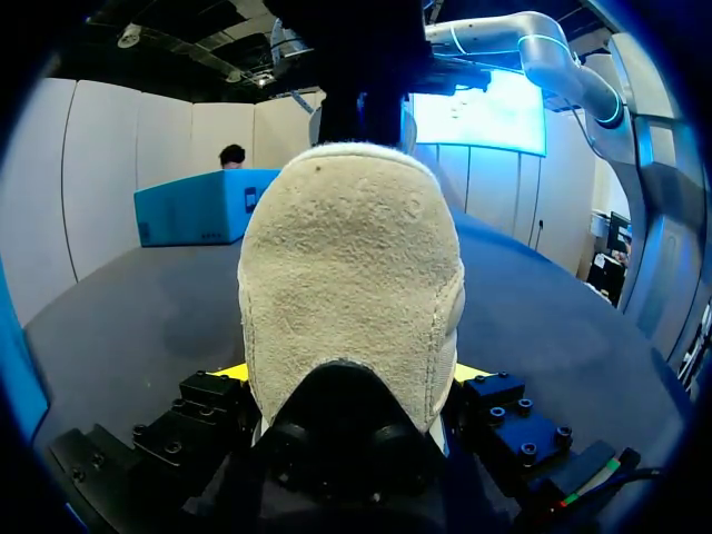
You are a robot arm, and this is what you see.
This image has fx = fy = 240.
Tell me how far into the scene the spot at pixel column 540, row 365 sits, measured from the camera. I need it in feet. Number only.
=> 0.4
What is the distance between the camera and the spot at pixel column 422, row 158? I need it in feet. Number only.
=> 6.1
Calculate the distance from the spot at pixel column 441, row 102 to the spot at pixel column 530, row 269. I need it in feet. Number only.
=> 5.6
